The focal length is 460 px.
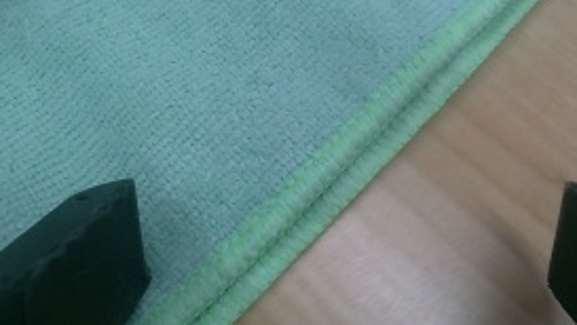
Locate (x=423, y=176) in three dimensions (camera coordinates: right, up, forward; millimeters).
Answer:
(33, -3, 110)

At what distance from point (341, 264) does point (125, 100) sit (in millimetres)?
60

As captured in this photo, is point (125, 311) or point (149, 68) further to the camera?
point (149, 68)

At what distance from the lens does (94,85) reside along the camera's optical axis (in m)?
0.11

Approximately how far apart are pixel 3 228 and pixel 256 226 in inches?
1.99

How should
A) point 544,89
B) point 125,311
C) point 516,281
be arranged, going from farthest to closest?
point 544,89 > point 516,281 > point 125,311

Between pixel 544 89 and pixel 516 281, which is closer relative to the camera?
pixel 516 281

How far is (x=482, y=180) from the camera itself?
10.9cm

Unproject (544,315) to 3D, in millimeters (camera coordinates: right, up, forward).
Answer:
(55, -33, 96)

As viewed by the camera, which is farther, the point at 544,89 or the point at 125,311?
the point at 544,89

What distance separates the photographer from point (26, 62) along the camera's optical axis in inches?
4.29

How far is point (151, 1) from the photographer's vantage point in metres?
0.12

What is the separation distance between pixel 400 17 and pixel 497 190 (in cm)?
5.5

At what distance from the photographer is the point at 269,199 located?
10.6cm

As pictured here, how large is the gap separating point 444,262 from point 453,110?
4.0cm

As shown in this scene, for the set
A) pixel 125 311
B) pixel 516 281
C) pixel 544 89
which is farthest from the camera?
pixel 544 89

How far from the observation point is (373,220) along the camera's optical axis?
10.5 centimetres

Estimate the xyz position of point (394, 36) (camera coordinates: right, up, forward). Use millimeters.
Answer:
(29, 34, 126)

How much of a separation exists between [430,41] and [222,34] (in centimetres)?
5.6

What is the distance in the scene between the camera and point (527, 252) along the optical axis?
10.2 centimetres

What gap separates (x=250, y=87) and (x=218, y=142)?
0.051 feet

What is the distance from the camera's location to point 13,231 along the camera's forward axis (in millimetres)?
92

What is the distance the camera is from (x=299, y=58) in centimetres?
11.6
